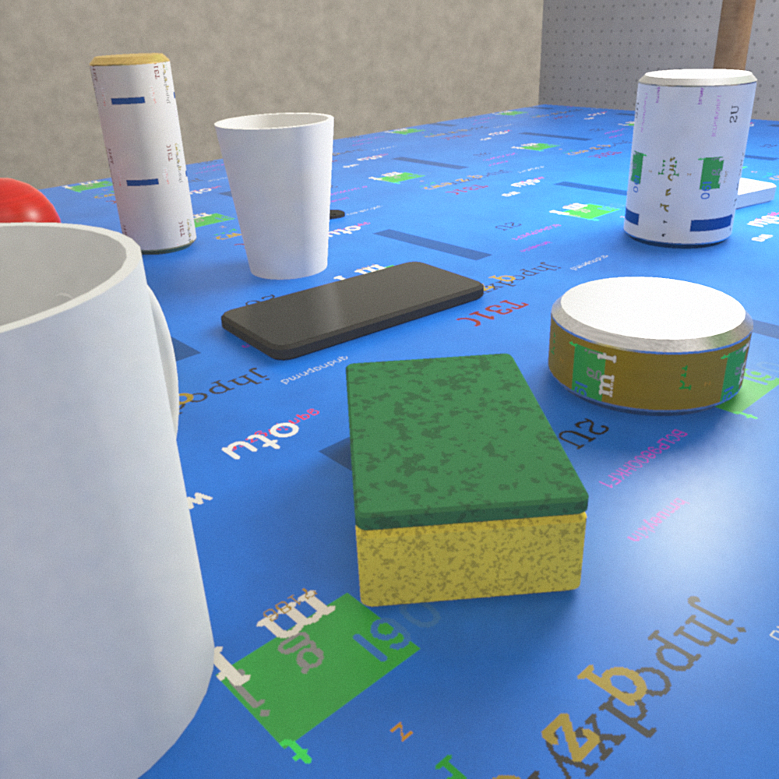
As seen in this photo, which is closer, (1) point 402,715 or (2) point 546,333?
(1) point 402,715

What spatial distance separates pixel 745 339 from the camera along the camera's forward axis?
12.29 inches

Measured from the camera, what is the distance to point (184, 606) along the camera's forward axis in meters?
0.182

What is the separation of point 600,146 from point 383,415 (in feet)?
2.508

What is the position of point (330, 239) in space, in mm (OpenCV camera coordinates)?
(-45, -115, 583)

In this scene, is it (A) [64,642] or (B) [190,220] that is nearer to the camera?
(A) [64,642]

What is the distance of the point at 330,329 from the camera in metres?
0.397

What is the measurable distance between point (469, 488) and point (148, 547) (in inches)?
3.57

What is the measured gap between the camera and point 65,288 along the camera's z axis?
195mm

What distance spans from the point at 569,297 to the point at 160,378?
22.6 centimetres

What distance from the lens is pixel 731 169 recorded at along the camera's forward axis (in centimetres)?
50.6

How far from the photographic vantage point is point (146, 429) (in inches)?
6.27

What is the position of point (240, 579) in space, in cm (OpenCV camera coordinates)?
(-4.6, 5.9, 23.6)

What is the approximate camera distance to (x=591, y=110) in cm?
121.1

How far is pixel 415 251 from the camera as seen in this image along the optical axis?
0.547 meters

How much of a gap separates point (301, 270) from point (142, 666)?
0.359 m

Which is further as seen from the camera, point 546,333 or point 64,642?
point 546,333
